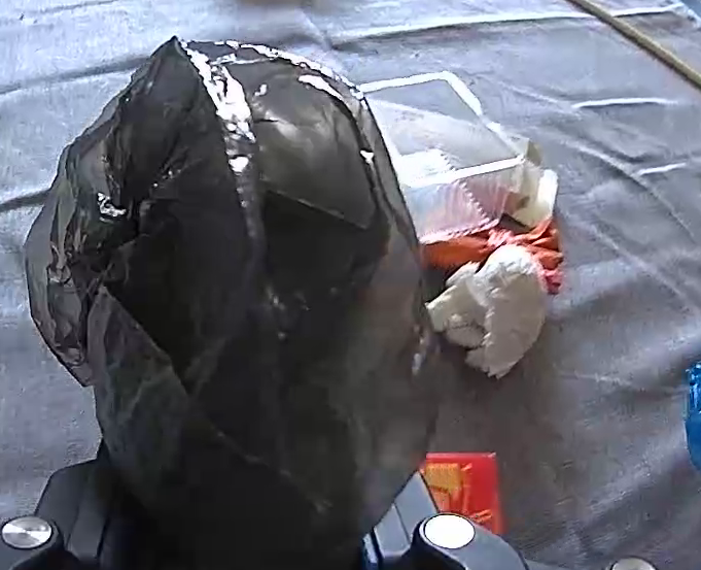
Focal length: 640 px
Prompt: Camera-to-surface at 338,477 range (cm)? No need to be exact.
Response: It's roughly 8 centimetres from the lens.

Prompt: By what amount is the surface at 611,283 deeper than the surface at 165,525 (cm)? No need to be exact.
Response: The gap is 24 centimetres.

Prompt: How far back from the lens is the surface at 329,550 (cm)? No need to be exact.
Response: Roughly 8 centimetres.

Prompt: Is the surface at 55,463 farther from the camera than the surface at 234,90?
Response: Yes

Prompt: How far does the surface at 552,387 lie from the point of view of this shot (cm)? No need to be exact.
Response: It's about 28 centimetres away.

